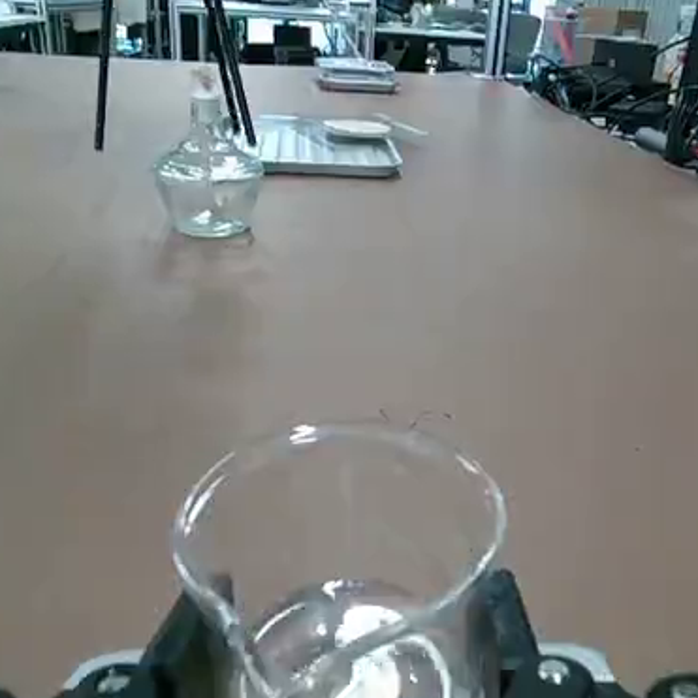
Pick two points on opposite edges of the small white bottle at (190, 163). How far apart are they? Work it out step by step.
Real span: about 6.2 cm
Opposite edges: (157, 180), (237, 141)
Span in pixels = sqrt((237 - 157)^2 + (180 - 141)^2) = 89 px
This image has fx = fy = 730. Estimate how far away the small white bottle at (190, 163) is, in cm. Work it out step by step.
Depth = focal length * real span / span in pixels = 730 * 6.2 / 89 = 50.9 cm
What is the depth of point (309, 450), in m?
0.184
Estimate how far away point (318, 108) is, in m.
1.098
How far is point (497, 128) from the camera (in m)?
1.058
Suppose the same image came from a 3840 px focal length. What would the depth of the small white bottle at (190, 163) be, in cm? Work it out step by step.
Depth = focal length * real span / span in pixels = 3840 * 6.2 / 89 = 267.5 cm
